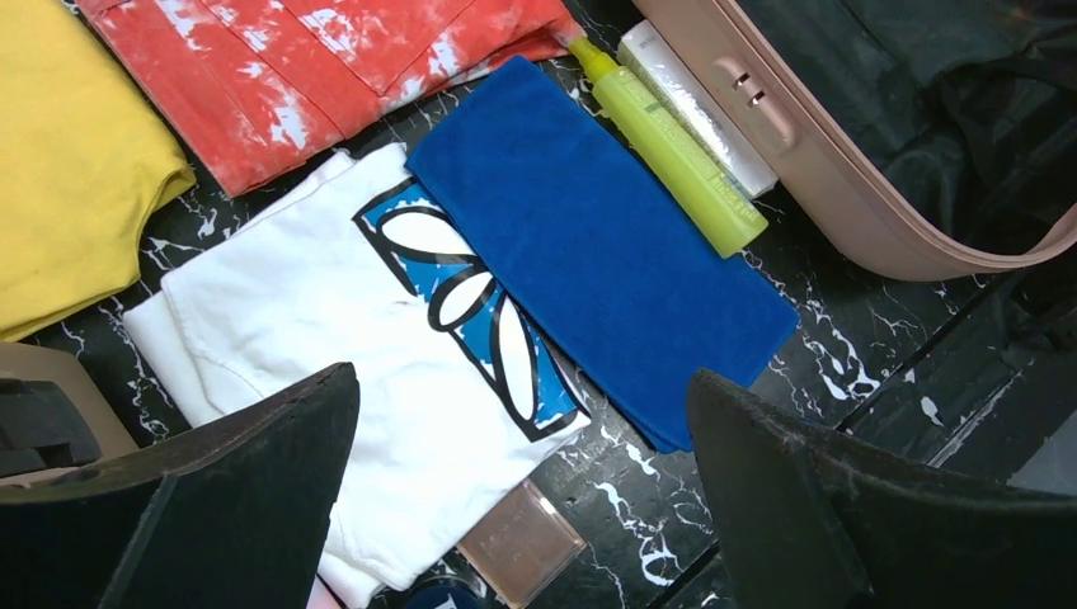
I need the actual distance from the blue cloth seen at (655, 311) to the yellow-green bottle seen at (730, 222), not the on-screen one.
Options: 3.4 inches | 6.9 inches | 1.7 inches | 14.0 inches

3.4 inches

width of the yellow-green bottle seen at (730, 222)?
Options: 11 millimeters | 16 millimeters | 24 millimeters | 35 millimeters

35 millimeters

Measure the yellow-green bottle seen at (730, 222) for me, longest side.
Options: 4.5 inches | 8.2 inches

8.2 inches

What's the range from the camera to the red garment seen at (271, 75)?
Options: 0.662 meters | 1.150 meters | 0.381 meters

0.381 meters

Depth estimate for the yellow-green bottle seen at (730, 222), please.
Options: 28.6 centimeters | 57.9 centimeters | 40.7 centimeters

40.7 centimeters

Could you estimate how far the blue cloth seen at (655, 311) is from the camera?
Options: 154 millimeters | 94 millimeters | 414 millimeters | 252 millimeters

414 millimeters

